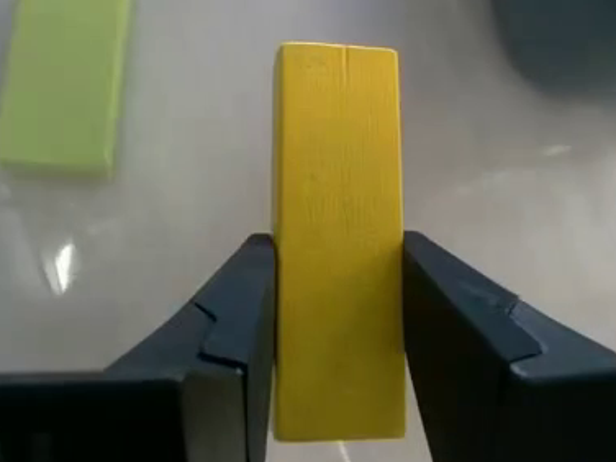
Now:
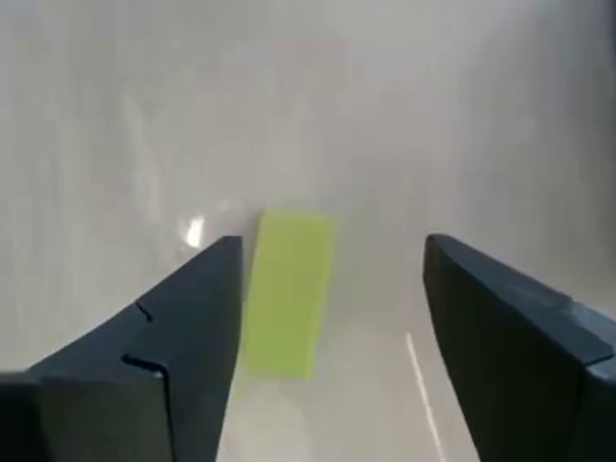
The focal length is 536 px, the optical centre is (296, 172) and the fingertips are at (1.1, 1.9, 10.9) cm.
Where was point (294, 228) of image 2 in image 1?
out of view
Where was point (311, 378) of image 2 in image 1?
[113, 180]
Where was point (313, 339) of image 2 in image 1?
[111, 132]
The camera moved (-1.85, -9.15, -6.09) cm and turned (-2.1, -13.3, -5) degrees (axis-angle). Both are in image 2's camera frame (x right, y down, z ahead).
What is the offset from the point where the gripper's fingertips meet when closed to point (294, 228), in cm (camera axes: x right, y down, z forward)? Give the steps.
Match in image 1: out of view, so can't triangulate
Depth ≈ 21.0 cm
Right of the camera = (x − centre x) × depth ÷ focal length = (294 − 296) × 21.0 ÷ 536 = -0.1 cm
Down from the camera = (y − centre y) × depth ÷ focal length = (228 − 172) × 21.0 ÷ 536 = 2.2 cm
Offset = (right, down, depth) − fingertips = (-0.1, 2.2, 21.0) − (1.1, 1.9, 10.9) = (-1.2, 0.3, 10.1) cm
Between the fingers? no
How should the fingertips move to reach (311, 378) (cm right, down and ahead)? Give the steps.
Match in image 1: (113, 180)
Lens distortion: small
Without the rotation = (113, 180) rotated by (2.1, 13.3, 5) degrees = (245, 150)
Disparity in y = 150 − 378 = -228 px
Pixels from centre = 150 − 172 = -22 px
Depth = (focal length × move down − pixels from centre × move ahead) ÷ disparity = (536 × (-9.15) − (-22) × (-6.09)) ÷ (-228) = (-4904.4 − 133.98) ÷ (-228) = -5038.38 ÷ (-228) = 22.1 cm
Right of the camera = (x − centre x) × depth ÷ focal length = (311 − 296) × 22.1 ÷ 536 = 0.6 cm
Down from the camera = (y − centre y) × depth ÷ focal length = (378 − 172) × 22.1 ÷ 536 = 8.5 cm
Offset = (right, down, depth) − fingertips = (0.6, 8.5, 22.1) − (1.1, 1.9, 10.9) = (-0.5, 6.6, 11.2) cm
Between the fingers? no
